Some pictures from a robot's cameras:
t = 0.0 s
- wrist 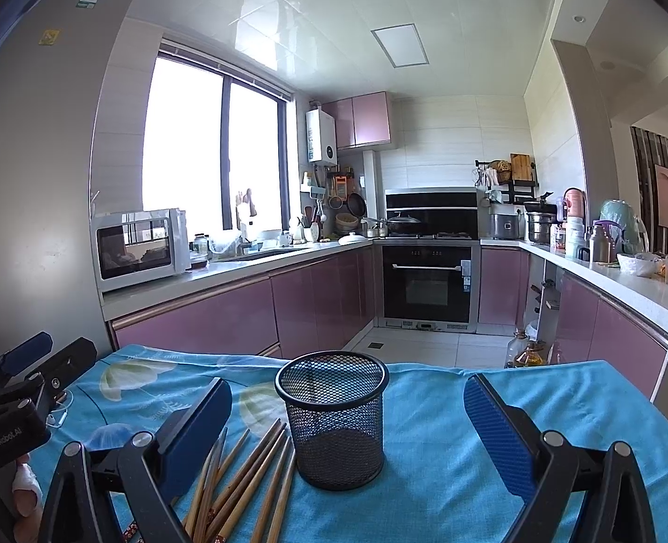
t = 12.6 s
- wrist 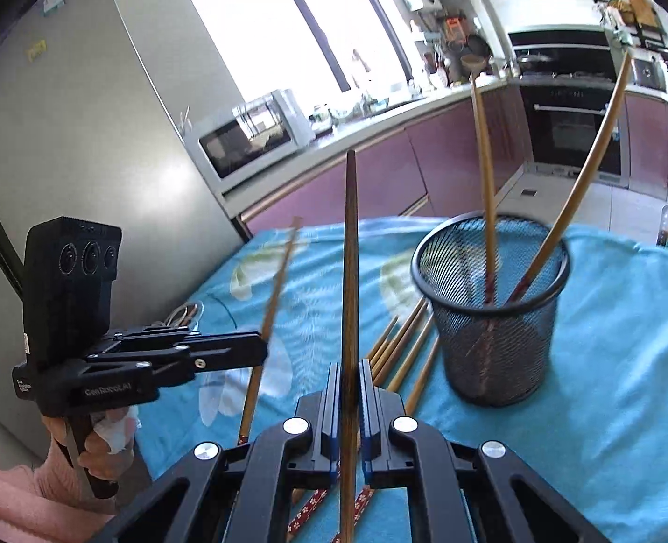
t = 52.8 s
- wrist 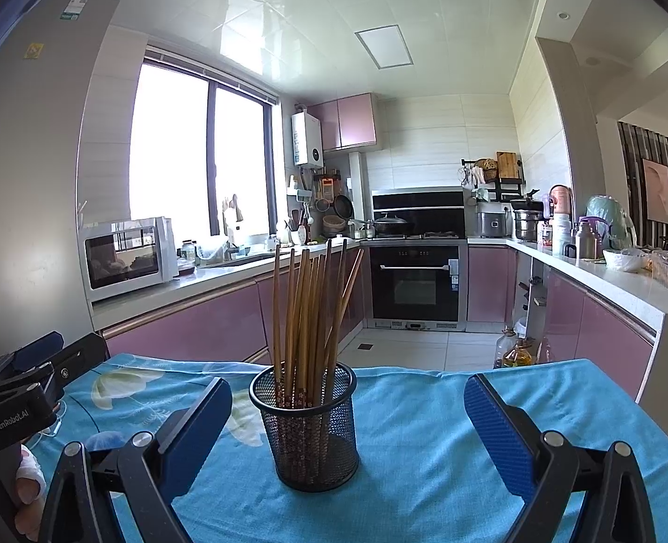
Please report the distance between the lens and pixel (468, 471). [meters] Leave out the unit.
0.19
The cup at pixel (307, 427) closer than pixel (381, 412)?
Yes.
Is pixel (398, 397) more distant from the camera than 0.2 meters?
Yes.
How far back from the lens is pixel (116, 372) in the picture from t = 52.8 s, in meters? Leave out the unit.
0.43
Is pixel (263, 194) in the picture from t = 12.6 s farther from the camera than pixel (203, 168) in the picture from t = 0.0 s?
No.
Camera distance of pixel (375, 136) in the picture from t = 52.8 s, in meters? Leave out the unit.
2.56
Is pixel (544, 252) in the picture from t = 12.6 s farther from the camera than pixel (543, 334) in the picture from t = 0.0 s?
No.
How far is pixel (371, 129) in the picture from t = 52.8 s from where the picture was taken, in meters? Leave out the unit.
2.55
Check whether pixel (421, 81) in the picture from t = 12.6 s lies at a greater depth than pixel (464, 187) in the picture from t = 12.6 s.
Yes.
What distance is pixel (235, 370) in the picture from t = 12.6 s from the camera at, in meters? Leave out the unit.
0.30
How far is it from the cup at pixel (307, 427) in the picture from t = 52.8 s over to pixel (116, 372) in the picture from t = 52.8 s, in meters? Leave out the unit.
0.49
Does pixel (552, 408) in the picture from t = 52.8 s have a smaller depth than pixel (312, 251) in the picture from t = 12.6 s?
Yes.
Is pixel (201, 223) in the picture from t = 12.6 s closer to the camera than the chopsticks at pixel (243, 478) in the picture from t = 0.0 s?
No.
